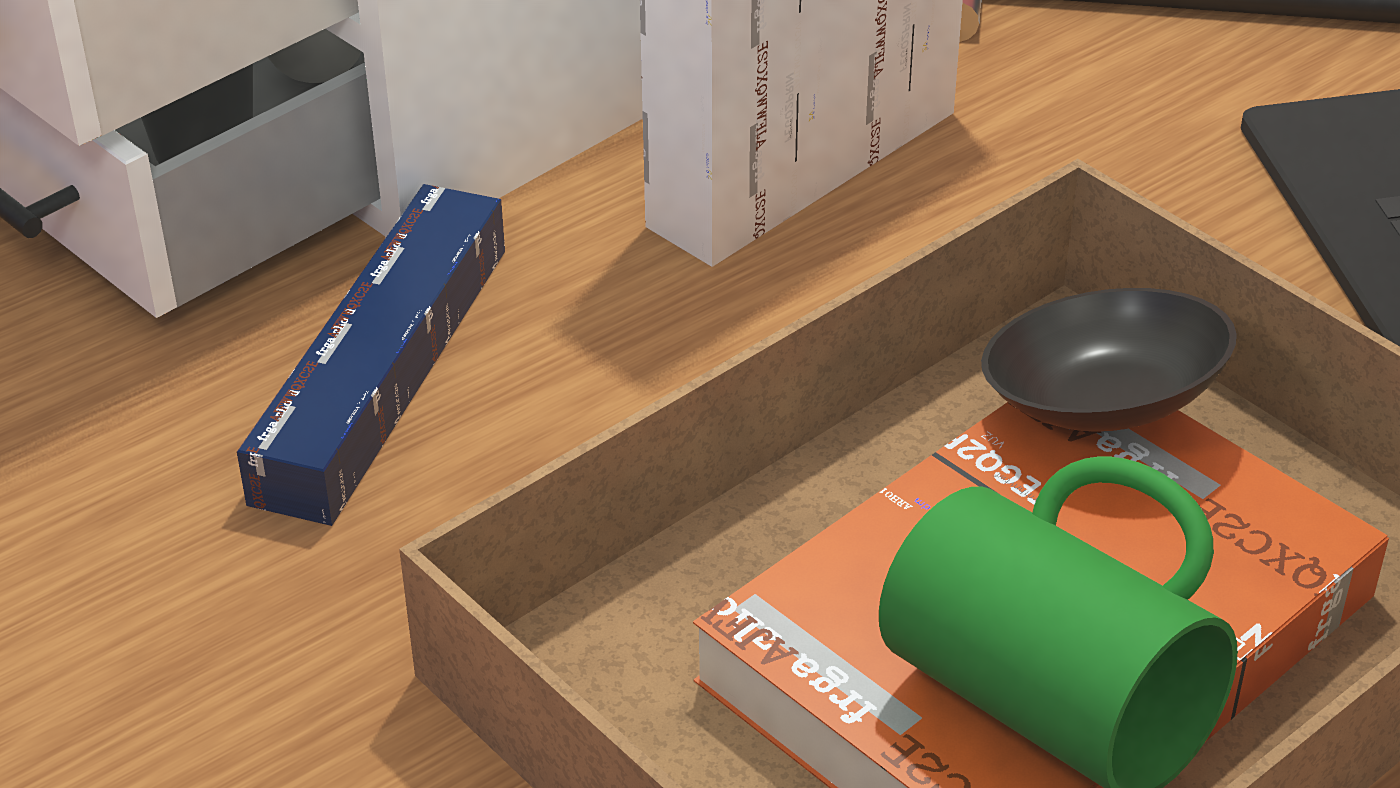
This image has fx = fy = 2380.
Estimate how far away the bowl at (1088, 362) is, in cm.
102.9
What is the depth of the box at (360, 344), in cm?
111.5
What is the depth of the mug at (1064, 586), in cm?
88.2
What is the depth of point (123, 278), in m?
1.154
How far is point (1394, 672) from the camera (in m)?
0.900
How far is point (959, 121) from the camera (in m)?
1.299
